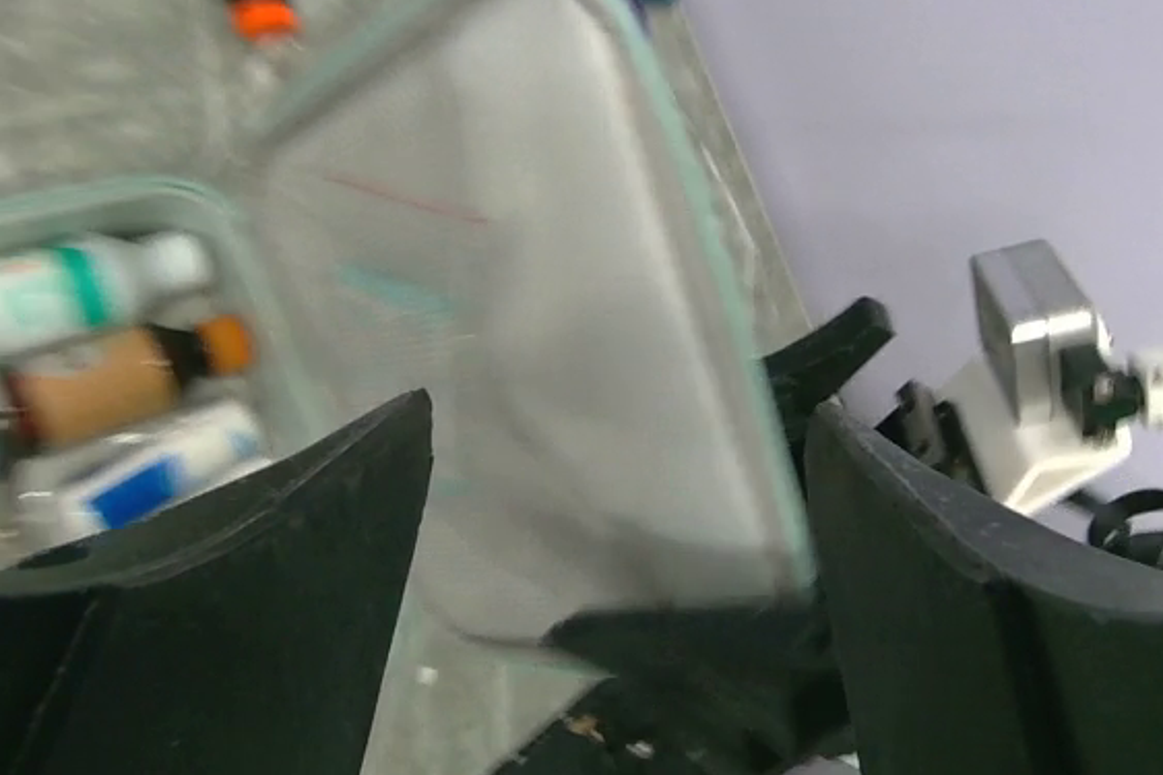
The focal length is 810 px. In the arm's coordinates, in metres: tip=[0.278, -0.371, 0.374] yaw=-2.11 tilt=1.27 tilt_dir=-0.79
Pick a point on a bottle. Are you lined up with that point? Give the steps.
Bottle: pixel (85, 284)
Going straight down, the gripper lands at: (206, 508)
Error right in the image ≈ -0.074 m
Error up in the image ≈ 0.092 m
Image right, in the arm's axes = (cos(yaw), sin(yaw)) = (cos(-2.11), sin(-2.11)) = (-0.513, -0.858)
Image up, in the arm's axes = (-sin(yaw), cos(yaw)) = (0.858, -0.513)
Move = error right × image right + error up × image up = -0.074 × (-0.513, -0.858) + 0.092 × (0.858, -0.513) = (0.117, 0.016) m
New position = tip + move = (0.278, -0.371) + (0.117, 0.016) = (0.395, -0.355) m
Length of the move = √(0.117² + 0.016²) = 0.118 m
Lined up (within 0.02 m)? 0.118 ≥ 0.02, so no
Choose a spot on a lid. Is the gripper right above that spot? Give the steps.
Lid: pixel (490, 232)
Going straight down, the gripper lands at: (206, 508)
Error right in the image ≈ 0.031 m
Error up in the image ≈ 0.085 m
Image right, in the arm's axes = (cos(yaw), sin(yaw)) = (cos(-2.11), sin(-2.11)) = (-0.513, -0.858)
Image up, in the arm's axes = (-sin(yaw), cos(yaw)) = (0.858, -0.513)
Move = error right × image right + error up × image up = 0.031 × (-0.513, -0.858) + 0.085 × (0.858, -0.513) = (0.057, -0.070) m
New position = tip + move = (0.278, -0.371) + (0.057, -0.070) = (0.335, -0.441) m
Length of the move = √(0.057² + (-0.070)²) = 0.090 m
Lined up (within 0.02 m)? 0.090 ≥ 0.02, so no
